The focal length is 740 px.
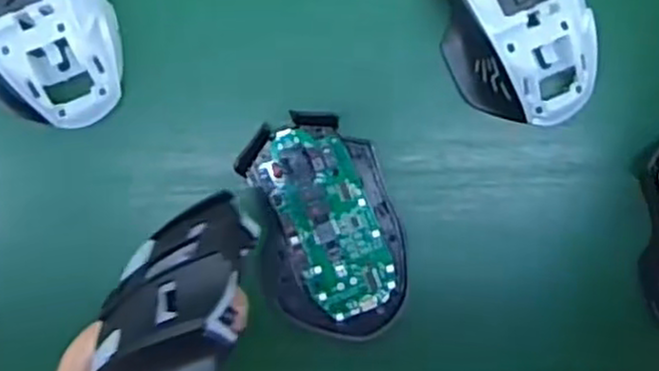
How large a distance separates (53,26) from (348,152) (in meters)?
0.156

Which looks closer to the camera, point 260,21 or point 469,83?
point 469,83

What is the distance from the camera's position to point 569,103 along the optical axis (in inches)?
14.87

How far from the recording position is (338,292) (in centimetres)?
38.0

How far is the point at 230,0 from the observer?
498 mm

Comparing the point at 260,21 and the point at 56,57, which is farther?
the point at 260,21

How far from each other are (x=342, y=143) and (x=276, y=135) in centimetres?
3.4

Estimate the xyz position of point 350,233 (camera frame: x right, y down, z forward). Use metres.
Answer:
(0.011, 0.024, 0.378)

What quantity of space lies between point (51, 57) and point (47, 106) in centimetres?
2.6

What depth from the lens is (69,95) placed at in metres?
0.373

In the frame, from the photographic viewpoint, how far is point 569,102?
0.377m

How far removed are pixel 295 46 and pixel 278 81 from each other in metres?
0.028

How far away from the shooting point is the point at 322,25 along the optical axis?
1.693ft

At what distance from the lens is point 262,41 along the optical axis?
51.6 cm

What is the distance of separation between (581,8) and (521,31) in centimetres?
3.2

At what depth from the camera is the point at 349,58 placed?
52.6 cm

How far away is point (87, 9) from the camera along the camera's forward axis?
1.166 ft

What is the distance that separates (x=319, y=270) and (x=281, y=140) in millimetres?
69

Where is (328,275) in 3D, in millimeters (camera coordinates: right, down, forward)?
(-1, 46, 379)

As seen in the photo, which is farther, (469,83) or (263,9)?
(263,9)

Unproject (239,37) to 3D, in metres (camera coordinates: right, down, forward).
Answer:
(-0.063, -0.103, 0.510)
